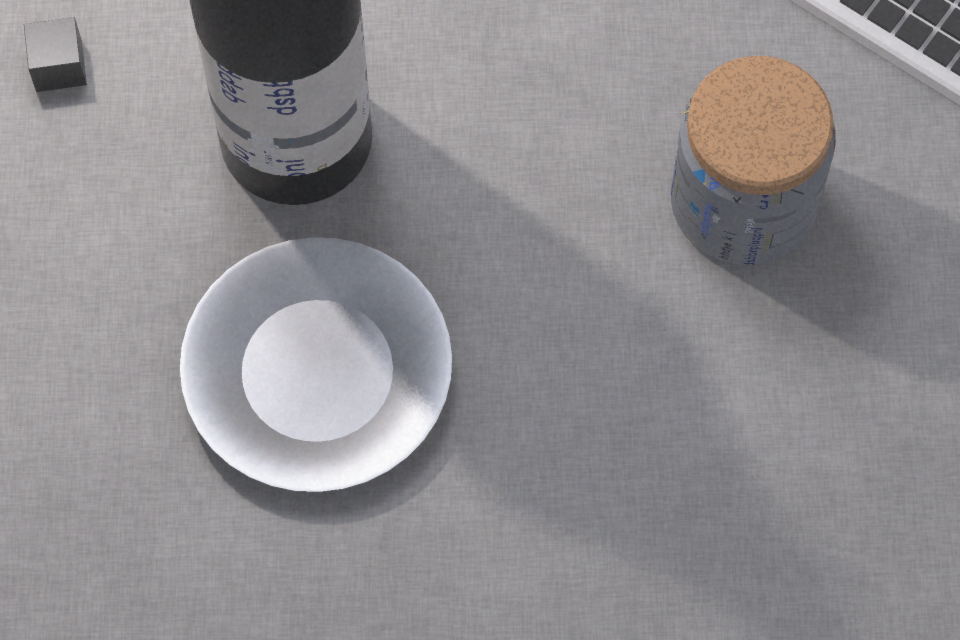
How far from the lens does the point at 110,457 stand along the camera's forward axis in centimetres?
150.2

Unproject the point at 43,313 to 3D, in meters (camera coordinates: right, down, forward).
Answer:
(-0.245, -0.004, 1.533)

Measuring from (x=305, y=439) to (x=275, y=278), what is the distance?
0.10 m

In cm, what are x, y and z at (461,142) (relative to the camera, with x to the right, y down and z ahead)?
(-1.1, -10.2, 157.2)

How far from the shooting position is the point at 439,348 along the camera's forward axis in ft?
4.95

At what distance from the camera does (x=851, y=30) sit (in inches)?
62.47

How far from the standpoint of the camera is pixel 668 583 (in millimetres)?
1475

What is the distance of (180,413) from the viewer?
1511 millimetres

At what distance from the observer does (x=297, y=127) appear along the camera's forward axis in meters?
1.47

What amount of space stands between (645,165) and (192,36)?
10.86 inches

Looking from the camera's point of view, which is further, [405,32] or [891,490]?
[405,32]

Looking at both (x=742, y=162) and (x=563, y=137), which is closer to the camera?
(x=742, y=162)

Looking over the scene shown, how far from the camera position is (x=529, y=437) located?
1.51m

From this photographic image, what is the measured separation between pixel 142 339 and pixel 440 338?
168 mm

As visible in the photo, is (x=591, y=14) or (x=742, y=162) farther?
(x=591, y=14)

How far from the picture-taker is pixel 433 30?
5.245 feet

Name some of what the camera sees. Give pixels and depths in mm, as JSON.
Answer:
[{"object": "cube", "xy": [55, 54], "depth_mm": 1560}, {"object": "jar", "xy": [752, 160], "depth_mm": 1449}]

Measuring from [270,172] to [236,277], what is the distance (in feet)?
0.20
